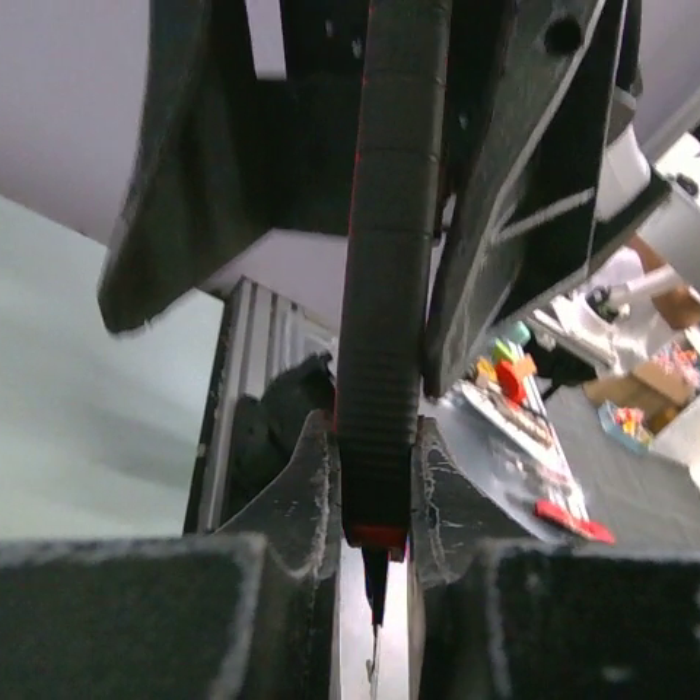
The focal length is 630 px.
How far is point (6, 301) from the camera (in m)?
0.564
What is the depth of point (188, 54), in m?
0.160
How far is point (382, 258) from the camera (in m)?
0.120
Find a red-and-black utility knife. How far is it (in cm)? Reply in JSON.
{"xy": [388, 292], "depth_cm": 12.0}
